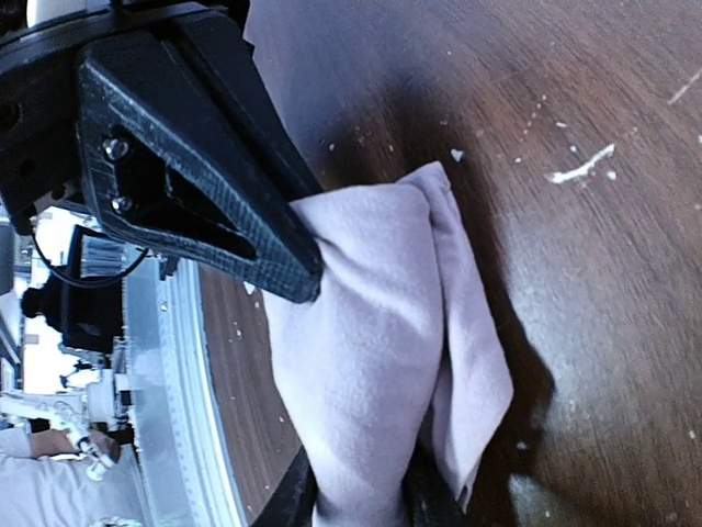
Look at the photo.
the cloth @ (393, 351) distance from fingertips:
41 mm
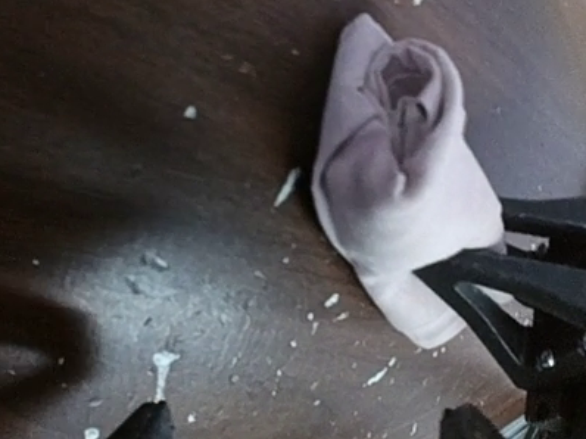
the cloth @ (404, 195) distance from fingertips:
54 mm
